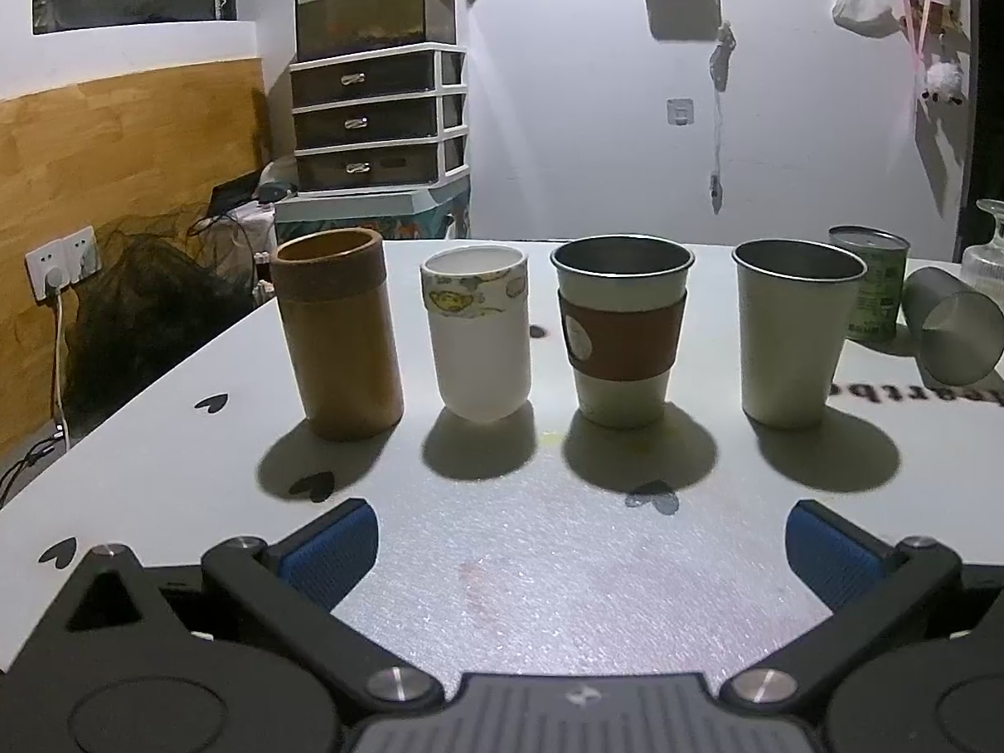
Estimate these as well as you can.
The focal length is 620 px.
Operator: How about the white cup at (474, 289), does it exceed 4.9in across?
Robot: No
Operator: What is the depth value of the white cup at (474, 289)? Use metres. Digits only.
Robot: 0.344
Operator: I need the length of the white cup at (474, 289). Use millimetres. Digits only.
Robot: 112
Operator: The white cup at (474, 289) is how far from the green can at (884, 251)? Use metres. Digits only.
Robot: 0.339
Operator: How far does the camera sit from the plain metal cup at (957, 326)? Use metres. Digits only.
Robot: 0.409
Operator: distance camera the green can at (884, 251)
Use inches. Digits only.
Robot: 18.3
